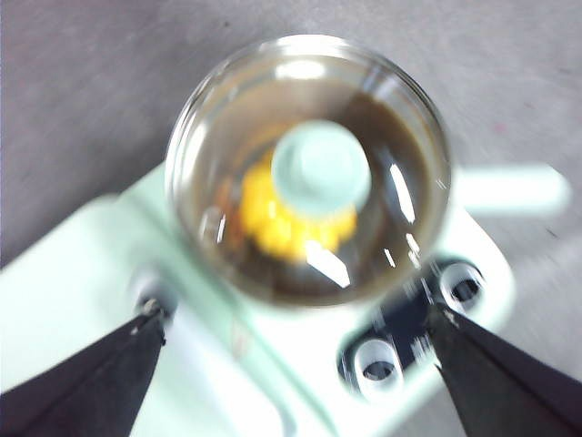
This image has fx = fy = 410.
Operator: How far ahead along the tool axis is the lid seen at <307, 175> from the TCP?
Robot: About 79 mm, forward only.
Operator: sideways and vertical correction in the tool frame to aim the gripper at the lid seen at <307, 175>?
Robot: Move the gripper 4 mm to the right and 24 mm up.
